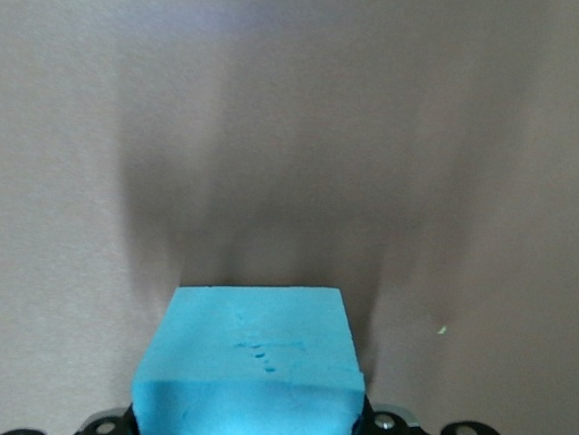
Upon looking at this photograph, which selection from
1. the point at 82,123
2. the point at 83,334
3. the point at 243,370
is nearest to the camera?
the point at 243,370

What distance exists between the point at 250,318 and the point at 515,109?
126 mm

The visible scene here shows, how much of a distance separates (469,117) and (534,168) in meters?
0.04

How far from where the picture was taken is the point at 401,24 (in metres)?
0.15

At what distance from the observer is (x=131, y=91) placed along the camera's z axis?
5.76 inches

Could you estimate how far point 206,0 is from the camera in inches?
5.60

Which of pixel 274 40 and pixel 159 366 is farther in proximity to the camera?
pixel 274 40

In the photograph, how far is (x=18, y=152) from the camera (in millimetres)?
146

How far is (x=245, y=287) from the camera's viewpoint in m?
0.16

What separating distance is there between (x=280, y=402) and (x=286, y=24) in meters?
0.12

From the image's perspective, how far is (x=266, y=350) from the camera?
0.415ft

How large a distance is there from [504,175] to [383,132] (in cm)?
5.4

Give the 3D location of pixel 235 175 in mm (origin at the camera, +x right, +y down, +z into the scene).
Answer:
(-20, -15, 160)

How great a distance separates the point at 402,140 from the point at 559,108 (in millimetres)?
64

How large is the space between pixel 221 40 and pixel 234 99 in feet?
0.06

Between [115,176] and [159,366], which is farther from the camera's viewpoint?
[115,176]

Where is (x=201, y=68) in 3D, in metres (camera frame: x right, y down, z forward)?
(-0.030, -0.050, 0.148)

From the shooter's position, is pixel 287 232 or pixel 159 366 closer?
pixel 159 366

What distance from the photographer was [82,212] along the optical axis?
6.10 inches

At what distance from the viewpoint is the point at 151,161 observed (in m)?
0.15

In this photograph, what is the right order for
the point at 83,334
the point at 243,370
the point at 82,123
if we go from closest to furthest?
the point at 243,370, the point at 82,123, the point at 83,334

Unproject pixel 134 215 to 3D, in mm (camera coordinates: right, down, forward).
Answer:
(-56, -1, 158)

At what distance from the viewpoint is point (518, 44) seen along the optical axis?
16.1 centimetres
